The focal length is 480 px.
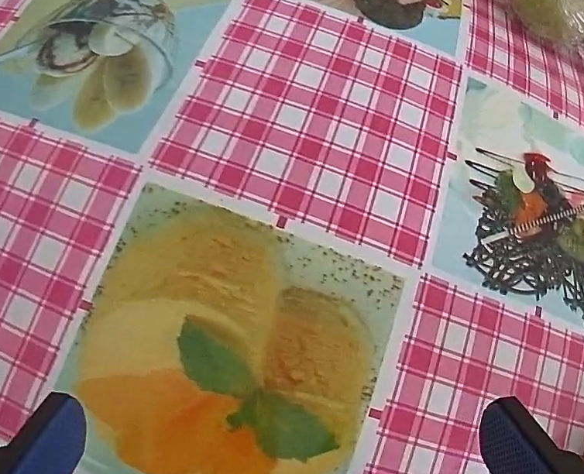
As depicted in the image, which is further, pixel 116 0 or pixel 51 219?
pixel 116 0

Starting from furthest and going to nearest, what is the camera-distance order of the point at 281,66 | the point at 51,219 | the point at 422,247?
the point at 281,66 → the point at 422,247 → the point at 51,219

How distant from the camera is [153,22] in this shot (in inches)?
8.79

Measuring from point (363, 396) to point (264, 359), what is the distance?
1.60 inches

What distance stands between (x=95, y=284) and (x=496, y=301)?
0.168m

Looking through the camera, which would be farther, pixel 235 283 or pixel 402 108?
pixel 402 108

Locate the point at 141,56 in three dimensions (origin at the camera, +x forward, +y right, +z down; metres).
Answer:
(0.215, -0.074, -0.090)

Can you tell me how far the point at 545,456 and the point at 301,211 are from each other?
0.452 feet

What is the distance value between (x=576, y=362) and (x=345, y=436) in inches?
4.65

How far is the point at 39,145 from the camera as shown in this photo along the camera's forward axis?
18.9 centimetres

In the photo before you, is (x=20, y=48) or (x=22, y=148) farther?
(x=20, y=48)

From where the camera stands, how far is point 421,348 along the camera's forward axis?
0.600ft

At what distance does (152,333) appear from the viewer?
17.0 cm

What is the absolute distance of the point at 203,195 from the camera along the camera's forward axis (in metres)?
0.192

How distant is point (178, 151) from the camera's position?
0.198 meters

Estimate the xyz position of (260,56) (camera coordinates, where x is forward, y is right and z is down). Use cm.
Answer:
(22.4, -1.5, -9.0)

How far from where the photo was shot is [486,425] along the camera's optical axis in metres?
0.105

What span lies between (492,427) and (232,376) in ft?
0.320

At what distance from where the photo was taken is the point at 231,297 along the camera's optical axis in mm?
179

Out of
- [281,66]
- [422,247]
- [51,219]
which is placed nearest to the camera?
[51,219]

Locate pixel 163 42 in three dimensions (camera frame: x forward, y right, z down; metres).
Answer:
(0.219, -0.064, -0.099)

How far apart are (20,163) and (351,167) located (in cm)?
14.8

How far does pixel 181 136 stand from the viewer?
201mm
